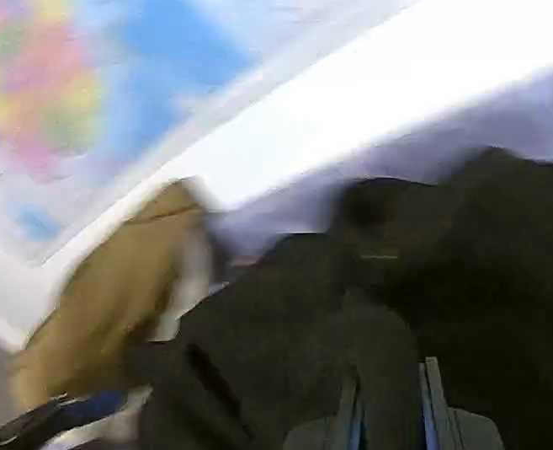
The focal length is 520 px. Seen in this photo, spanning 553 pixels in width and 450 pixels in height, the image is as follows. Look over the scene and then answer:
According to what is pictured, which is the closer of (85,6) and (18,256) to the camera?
(85,6)

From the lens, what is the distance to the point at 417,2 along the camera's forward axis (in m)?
0.31

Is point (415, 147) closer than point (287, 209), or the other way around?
point (415, 147)

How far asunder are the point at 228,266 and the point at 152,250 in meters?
0.09

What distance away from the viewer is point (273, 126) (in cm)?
44.6

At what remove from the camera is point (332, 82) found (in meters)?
0.39

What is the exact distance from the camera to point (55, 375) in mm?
501

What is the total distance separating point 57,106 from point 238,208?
0.24 metres

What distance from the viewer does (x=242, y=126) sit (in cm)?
46.0

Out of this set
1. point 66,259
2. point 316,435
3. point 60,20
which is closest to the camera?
point 316,435

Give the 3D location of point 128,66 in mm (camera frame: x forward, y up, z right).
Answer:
(461, 145, -142)

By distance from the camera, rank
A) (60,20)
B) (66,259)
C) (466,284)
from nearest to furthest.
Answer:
(466,284) < (60,20) < (66,259)

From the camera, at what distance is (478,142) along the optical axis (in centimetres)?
35.2

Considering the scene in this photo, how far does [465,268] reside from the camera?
25.5 centimetres

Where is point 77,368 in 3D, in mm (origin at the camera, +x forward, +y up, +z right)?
(475, -134, -200)

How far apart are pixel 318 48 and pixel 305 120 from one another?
2.84 inches

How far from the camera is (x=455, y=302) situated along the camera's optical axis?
0.25m

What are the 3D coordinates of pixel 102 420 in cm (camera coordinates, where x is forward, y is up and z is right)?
(33.8, -13.3, -12.8)

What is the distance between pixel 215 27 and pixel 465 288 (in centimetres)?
27.8

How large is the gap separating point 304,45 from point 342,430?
33.1 centimetres

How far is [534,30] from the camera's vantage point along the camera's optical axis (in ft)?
0.95

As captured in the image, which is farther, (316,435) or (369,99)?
(369,99)

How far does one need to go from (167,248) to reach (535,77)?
36.9 cm
